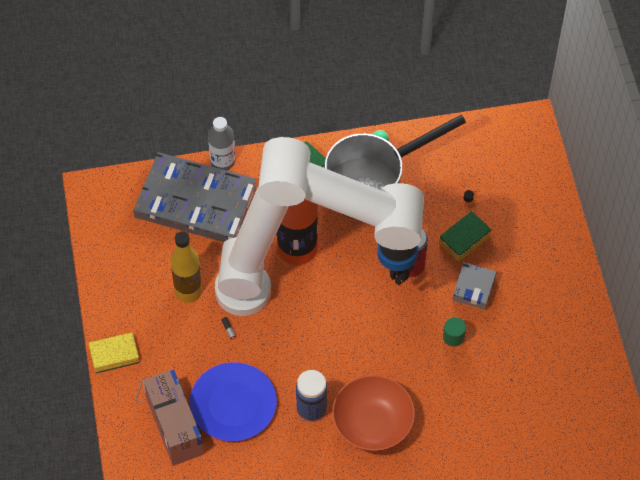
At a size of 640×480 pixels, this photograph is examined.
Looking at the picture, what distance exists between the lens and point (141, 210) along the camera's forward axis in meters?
4.10

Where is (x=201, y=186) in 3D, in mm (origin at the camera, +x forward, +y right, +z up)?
(4130, -263, 119)

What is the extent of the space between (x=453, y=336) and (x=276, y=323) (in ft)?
1.26

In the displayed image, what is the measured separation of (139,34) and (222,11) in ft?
0.82

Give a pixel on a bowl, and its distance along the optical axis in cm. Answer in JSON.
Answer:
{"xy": [373, 412], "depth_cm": 388.9}

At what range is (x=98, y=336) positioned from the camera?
13.054 ft

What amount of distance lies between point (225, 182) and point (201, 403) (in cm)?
53.2

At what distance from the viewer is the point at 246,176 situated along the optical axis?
163.14 inches

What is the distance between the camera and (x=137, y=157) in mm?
5098

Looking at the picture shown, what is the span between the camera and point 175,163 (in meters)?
4.16

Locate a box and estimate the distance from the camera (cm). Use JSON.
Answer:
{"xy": [173, 417], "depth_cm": 378.0}

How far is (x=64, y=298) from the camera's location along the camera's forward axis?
487.7cm

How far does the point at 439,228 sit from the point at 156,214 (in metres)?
0.63

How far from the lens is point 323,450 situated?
384.9 centimetres

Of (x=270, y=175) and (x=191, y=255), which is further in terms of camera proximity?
(x=191, y=255)

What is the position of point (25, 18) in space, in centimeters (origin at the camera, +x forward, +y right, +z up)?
(533.2, -84.5, 63.6)

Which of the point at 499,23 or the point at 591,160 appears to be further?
the point at 499,23

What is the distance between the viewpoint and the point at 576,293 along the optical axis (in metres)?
4.04
